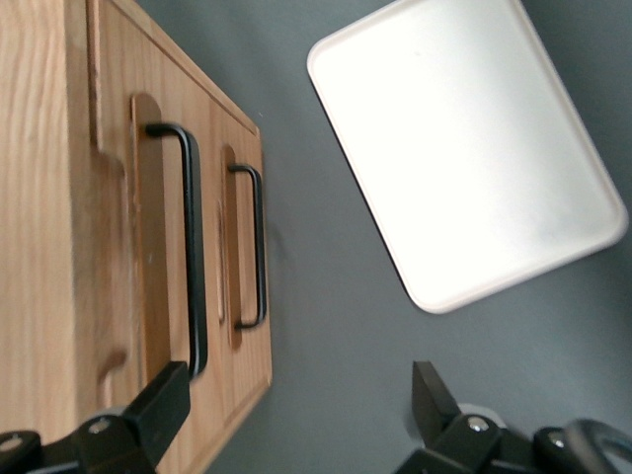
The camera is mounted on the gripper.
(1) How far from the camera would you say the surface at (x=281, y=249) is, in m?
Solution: approx. 0.51 meters
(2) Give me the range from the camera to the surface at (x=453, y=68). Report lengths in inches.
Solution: approx. 19 inches
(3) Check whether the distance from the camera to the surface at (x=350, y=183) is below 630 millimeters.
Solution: yep
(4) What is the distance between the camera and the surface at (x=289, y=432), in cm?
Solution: approx. 51 centimeters
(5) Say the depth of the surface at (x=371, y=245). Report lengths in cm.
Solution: approx. 50 centimeters
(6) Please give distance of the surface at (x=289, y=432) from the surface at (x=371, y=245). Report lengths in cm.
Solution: approx. 28 centimeters
